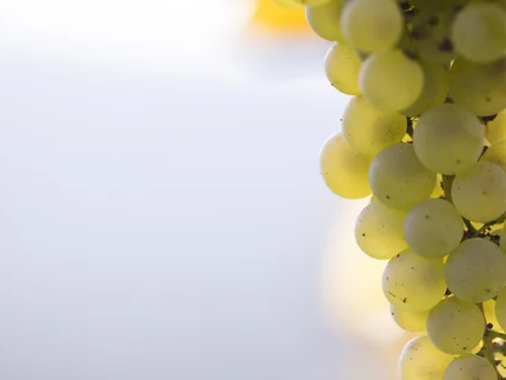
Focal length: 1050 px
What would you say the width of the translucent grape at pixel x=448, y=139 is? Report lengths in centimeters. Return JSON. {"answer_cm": 1.4}
